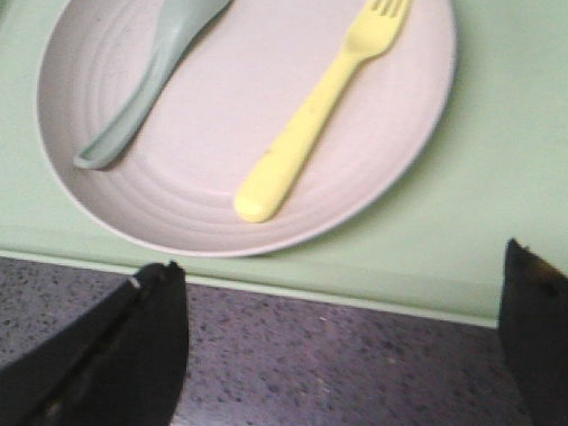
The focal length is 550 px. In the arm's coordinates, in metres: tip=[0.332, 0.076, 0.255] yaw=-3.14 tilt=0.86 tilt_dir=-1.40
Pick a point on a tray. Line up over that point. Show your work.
Tray: pixel (520, 161)
Where the gripper would land: (406, 371)
Gap right in the image ≈ 0.064 m
Gap up in the image ≈ 0.094 m
Image right, in the arm's axes = (cos(yaw), sin(yaw)) = (cos(-3.14), sin(-3.14)) = (-1.000, -0.002)
Image up, in the arm's axes = (-sin(yaw), cos(yaw)) = (0.002, -1.000)
Move = gap right · image right + gap up · image up = 0.064 · (-1.000, -0.002) + 0.094 · (0.002, -1.000) = (-0.064, -0.094) m
Goal = tip + move = (0.332, 0.076) + (-0.064, -0.094) = (0.268, -0.018) m
Length of the move = √((-0.064)² + (-0.094)²) = 0.114 m
Already lined up (within 0.02 m)? 0.114 ≥ 0.02, so no
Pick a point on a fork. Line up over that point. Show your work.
Fork: pixel (373, 32)
Where the gripper would land: (406, 371)
Gap right in the image ≈ -0.003 m
Gap up in the image ≈ 0.179 m
Image right, in the arm's axes = (cos(yaw), sin(yaw)) = (cos(-3.14), sin(-3.14)) = (-1.000, -0.002)
Image up, in the arm's axes = (-sin(yaw), cos(yaw)) = (0.002, -1.000)
Move = gap right · image right + gap up · image up = -0.003 · (-1.000, -0.002) + 0.179 · (0.002, -1.000) = (0.003, -0.179) m
Goal = tip + move = (0.332, 0.076) + (0.003, -0.179) = (0.335, -0.103) m
Length of the move = √(0.003² + (-0.179)²) = 0.179 m
Already lined up (within 0.02 m)? 0.179 ≥ 0.02, so no
